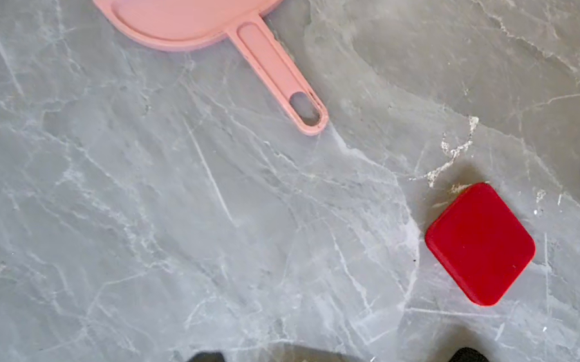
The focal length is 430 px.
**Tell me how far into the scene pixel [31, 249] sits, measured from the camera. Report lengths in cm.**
27.0 cm

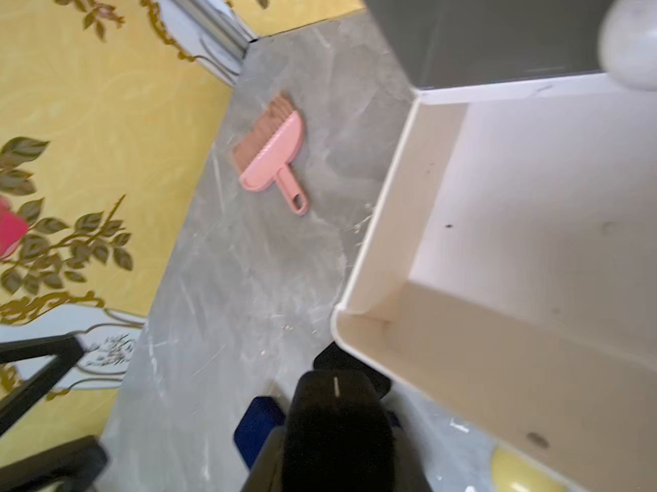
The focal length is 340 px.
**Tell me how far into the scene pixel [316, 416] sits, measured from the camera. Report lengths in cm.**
8.0 cm

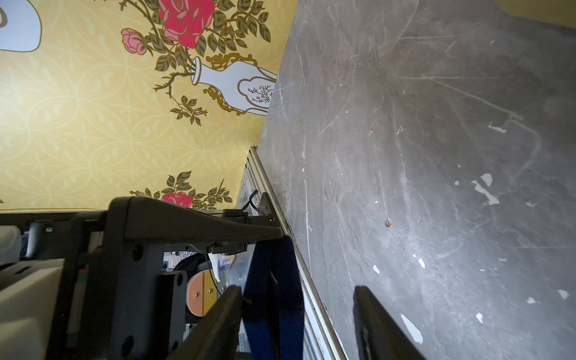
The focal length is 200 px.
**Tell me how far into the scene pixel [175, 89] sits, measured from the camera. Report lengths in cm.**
54.1 cm

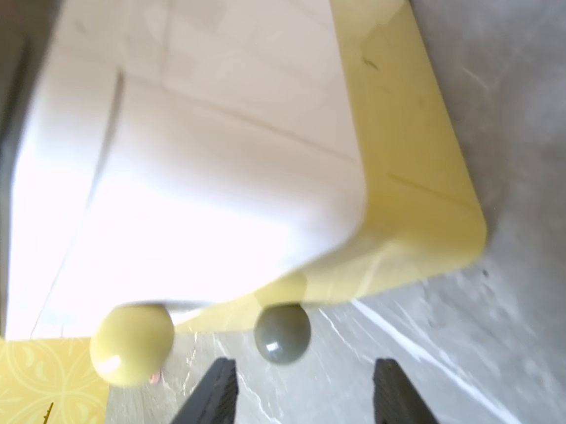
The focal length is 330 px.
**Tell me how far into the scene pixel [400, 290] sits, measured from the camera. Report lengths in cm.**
16.1 cm

